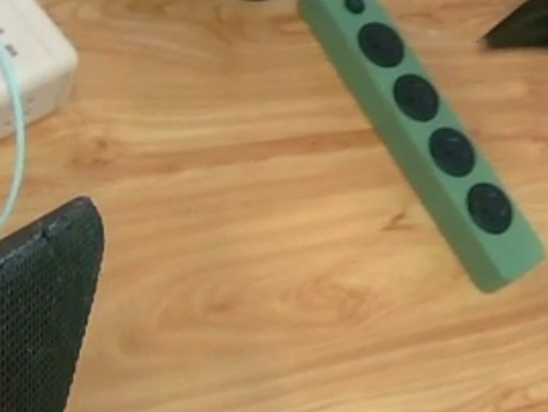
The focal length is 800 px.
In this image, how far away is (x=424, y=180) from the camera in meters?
0.529

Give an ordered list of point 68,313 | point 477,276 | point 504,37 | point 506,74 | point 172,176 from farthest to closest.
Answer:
point 506,74
point 477,276
point 172,176
point 504,37
point 68,313

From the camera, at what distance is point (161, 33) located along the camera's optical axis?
0.518m

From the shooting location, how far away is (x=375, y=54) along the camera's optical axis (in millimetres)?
537

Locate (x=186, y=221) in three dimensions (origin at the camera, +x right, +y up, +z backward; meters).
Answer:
(-0.051, -0.008, -0.476)

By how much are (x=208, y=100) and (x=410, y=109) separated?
0.136 metres

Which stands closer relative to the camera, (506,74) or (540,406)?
(540,406)

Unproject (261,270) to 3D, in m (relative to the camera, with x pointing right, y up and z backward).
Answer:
(-0.006, -0.037, -0.482)

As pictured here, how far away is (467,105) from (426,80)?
6.3cm

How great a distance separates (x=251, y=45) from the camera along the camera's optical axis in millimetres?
541

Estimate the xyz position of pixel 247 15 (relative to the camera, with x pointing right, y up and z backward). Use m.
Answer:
(-0.018, 0.133, -0.548)

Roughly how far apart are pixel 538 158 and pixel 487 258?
128 millimetres

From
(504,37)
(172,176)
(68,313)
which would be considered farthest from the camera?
(172,176)

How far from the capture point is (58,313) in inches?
5.15

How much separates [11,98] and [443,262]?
0.288 m

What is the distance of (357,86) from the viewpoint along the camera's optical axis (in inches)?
21.49

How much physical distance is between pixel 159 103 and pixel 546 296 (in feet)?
0.966

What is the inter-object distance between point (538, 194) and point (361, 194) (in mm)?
150

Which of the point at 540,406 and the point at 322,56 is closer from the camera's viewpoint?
the point at 540,406

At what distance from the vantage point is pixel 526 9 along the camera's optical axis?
37.7 centimetres

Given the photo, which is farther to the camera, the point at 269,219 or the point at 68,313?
the point at 269,219

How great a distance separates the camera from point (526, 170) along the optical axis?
1.928 ft

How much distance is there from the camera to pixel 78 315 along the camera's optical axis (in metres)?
0.140
